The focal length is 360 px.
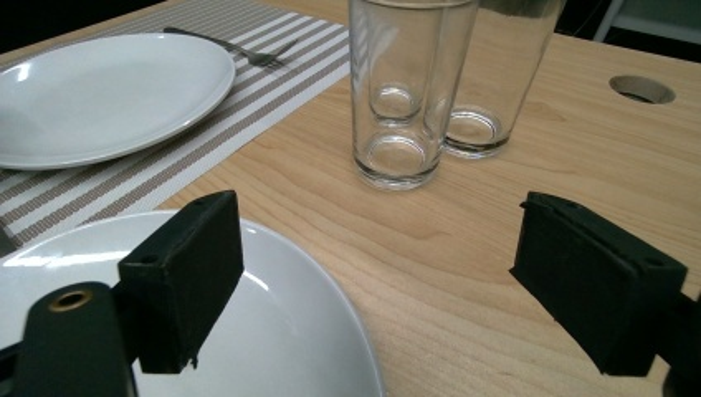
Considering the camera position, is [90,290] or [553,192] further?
[553,192]

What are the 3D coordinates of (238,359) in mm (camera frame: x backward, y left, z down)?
(-153, 47, 69)

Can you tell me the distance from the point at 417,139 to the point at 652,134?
0.201m

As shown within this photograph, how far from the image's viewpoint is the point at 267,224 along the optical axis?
8.22 inches

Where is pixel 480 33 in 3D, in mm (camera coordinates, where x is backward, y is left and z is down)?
(-188, -69, -87)

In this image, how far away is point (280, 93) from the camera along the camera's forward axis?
0.310 m

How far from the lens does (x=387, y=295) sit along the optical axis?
0.177m

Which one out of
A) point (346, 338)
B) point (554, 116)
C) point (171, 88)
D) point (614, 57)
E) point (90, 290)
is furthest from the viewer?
point (614, 57)

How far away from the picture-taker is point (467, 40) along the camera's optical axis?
16.9 centimetres

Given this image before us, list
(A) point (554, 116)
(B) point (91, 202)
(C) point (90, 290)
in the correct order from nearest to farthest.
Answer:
(C) point (90, 290) → (B) point (91, 202) → (A) point (554, 116)

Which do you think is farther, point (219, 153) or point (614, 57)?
point (614, 57)

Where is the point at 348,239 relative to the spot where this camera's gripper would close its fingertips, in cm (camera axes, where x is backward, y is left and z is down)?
(-8.9, 0.9, 1.4)

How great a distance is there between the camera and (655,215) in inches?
8.32

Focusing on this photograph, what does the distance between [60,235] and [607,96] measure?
39.8 centimetres

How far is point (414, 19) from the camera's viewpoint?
0.150m

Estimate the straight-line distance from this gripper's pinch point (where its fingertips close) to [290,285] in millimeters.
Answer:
71

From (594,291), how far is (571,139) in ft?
0.752

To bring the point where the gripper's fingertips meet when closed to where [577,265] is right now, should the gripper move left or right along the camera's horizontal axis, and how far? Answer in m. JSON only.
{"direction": "right", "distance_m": 0.040}

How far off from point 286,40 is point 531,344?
1.182 ft

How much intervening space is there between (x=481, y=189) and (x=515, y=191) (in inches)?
0.81

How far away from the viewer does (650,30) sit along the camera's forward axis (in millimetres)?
1355

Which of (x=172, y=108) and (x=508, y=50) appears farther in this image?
(x=172, y=108)

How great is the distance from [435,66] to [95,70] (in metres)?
0.328

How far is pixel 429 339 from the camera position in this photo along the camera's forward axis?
16.1cm

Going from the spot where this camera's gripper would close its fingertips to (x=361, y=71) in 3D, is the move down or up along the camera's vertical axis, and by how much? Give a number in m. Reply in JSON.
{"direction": "up", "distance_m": 0.072}

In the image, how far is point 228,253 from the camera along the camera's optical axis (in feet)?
0.297

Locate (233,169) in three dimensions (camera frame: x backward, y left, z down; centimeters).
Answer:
(-24.2, 7.7, -2.0)
